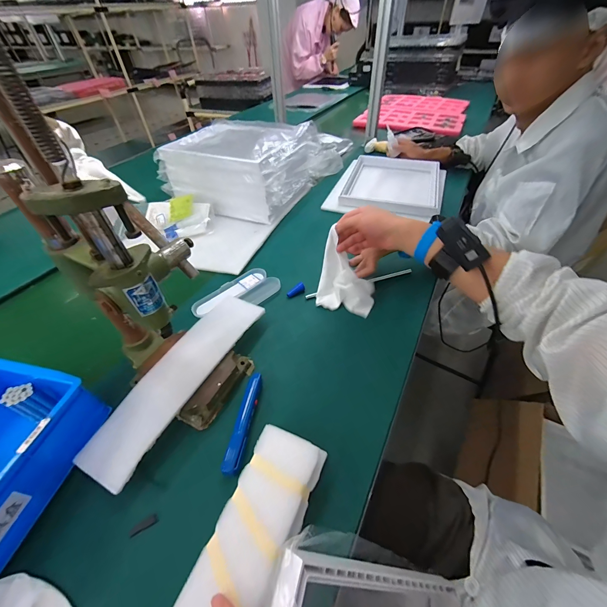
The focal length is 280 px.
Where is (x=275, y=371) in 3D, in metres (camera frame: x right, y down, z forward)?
(-0.046, 0.112, 0.465)

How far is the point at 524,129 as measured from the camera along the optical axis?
2.089ft

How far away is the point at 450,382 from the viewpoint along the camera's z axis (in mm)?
1157

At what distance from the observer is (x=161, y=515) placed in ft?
1.127

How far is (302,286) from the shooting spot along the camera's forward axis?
58.9 centimetres

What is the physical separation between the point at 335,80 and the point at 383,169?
1.381 meters

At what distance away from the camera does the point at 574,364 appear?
0.867 ft

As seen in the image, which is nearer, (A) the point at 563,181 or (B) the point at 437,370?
(A) the point at 563,181

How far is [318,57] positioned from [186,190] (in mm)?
1626

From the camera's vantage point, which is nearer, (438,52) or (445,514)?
(445,514)

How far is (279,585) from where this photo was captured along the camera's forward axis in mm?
246

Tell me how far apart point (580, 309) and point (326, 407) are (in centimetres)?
33.0

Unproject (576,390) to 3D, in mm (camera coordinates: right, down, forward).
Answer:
(261, 83, 269)

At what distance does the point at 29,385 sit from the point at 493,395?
4.096ft

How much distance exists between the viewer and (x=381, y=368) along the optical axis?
47.3cm

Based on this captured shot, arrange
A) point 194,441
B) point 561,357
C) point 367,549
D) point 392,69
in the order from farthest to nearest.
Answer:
point 392,69 > point 194,441 > point 367,549 > point 561,357

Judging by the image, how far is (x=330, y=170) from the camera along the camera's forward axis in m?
0.948

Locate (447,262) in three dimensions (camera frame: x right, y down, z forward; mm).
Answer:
(203, -58, 398)

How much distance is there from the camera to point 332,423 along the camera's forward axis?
42.2 cm

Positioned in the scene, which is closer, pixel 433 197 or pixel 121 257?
pixel 121 257

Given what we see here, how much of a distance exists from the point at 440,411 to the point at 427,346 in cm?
27.0

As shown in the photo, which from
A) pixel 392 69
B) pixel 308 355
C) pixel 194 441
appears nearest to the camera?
pixel 194 441

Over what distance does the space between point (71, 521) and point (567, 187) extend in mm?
927
